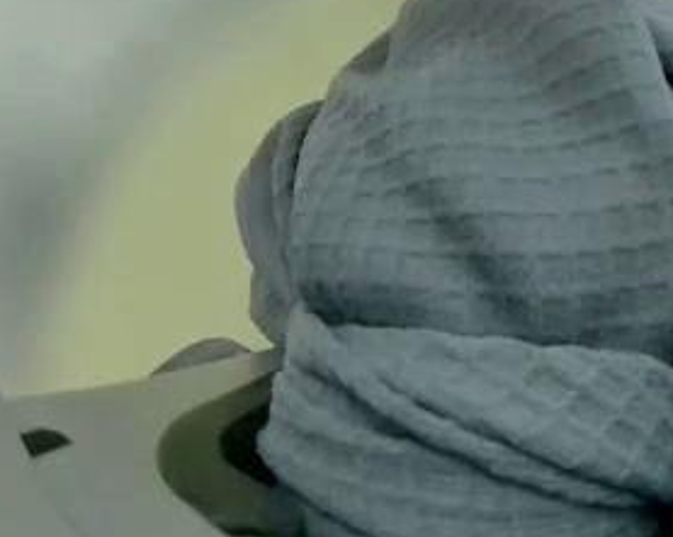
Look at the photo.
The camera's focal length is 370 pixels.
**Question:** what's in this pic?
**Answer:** A close-up of bunched grey waffle-textured fabric next to a pale object with a dark opening, against a blurry yellow-green and grey background.

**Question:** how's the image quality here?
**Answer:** Dim, soft and a bit blurry

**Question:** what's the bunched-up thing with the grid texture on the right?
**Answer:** Grey waffle-weave cloth

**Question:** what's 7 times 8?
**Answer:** 7 times 8 is 56.

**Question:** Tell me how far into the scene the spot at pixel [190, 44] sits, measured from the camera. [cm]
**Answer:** Close to 32.9cm.

